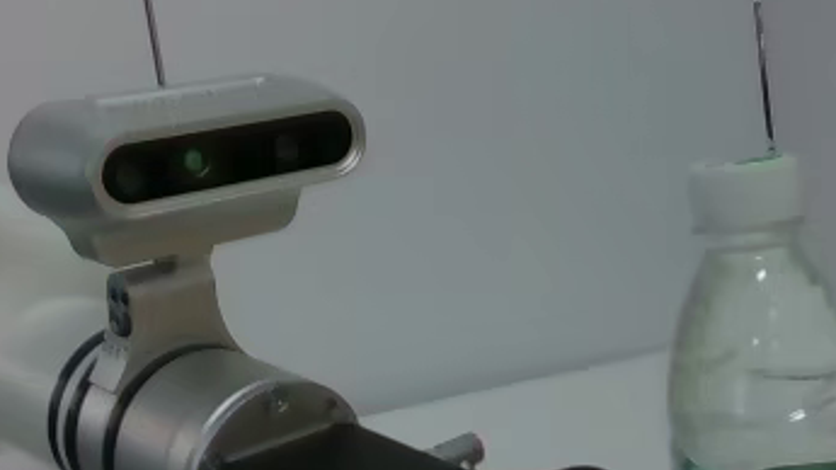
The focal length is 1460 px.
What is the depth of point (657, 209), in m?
0.997
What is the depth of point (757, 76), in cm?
101.2
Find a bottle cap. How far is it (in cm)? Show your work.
Pixel: (740, 195)
Endpoints: (691, 204), (801, 186)
Apparent size = √((801 − 691)² + (204 − 186)²) = 111 px
Actual size ≈ 3.1 cm
Depth = focal length × actual size / apparent size = 1460 × 3.1 / 111 = 40.8 cm
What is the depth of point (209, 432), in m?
0.400
